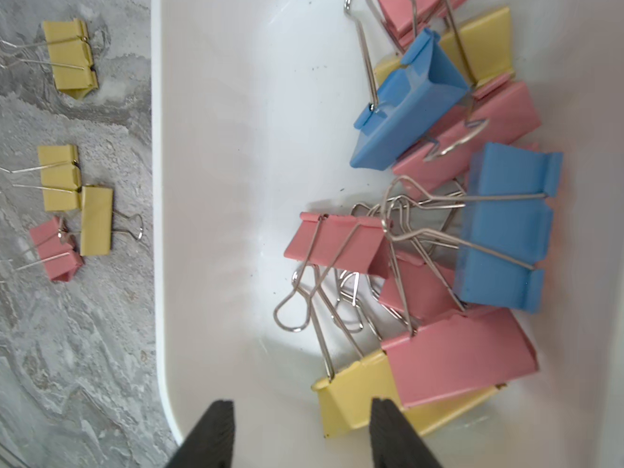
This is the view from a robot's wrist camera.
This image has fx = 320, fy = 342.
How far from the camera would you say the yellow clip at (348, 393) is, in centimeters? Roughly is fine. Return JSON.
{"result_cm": 16}
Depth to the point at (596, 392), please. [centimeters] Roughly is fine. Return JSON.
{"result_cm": 8}
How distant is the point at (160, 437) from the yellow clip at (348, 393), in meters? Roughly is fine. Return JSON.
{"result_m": 0.19}
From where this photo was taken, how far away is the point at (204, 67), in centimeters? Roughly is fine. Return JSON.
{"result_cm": 14}
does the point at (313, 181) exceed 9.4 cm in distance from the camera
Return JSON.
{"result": true}
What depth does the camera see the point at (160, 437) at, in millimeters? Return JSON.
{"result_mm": 253}
